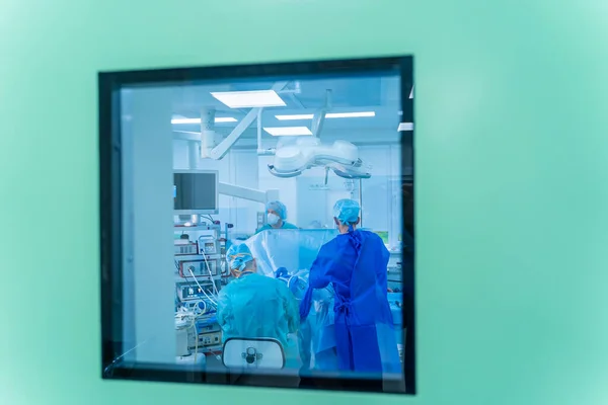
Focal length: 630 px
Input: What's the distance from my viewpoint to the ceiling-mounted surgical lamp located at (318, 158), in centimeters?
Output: 446.3 centimeters.
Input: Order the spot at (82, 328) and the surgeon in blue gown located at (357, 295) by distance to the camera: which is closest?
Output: The spot at (82, 328).
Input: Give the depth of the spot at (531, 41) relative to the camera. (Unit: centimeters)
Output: 275.5 centimeters.
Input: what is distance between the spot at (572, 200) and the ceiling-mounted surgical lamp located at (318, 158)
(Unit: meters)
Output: 2.046 meters.
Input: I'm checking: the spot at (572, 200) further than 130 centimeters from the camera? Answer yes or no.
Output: Yes.
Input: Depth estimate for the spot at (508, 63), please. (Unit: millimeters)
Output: 2766 millimeters.
